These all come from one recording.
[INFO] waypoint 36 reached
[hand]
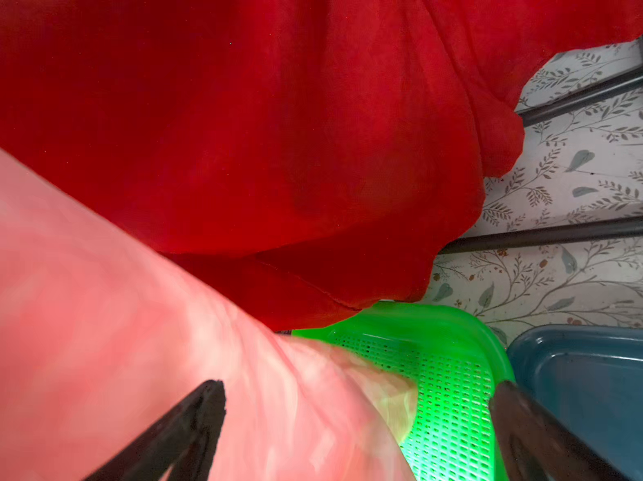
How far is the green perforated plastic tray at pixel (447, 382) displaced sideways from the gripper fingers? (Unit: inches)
right: 4.3 inches

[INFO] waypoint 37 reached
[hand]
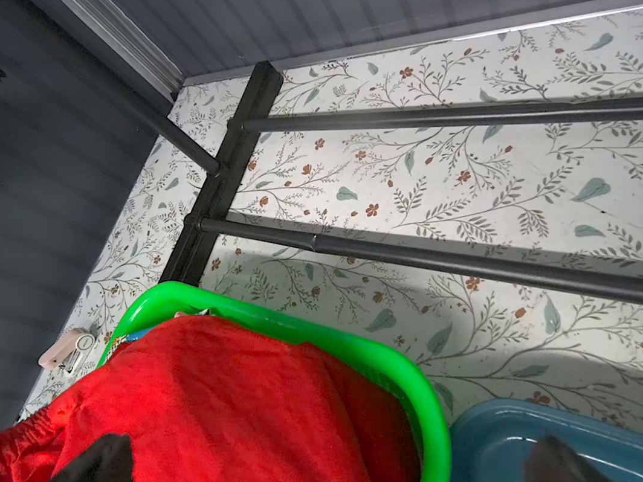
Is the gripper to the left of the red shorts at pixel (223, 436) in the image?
no

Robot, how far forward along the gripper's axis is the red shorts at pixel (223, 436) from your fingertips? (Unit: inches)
roughly 3.4 inches

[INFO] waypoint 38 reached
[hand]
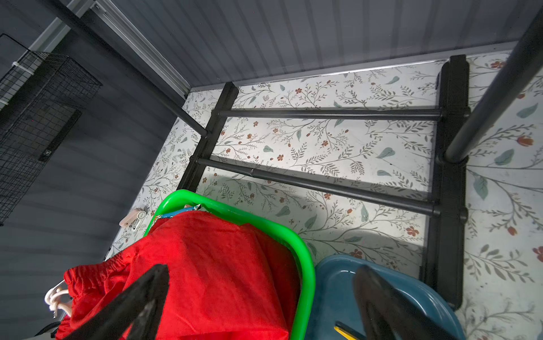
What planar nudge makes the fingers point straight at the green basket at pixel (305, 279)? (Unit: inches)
right: 2.1 inches, then down: 5.8 inches

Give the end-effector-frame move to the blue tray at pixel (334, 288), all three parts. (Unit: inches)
right: 4.5 inches, then down: 8.4 inches, then forward: 5.2 inches

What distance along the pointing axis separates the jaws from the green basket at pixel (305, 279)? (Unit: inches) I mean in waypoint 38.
roughly 4.0 inches

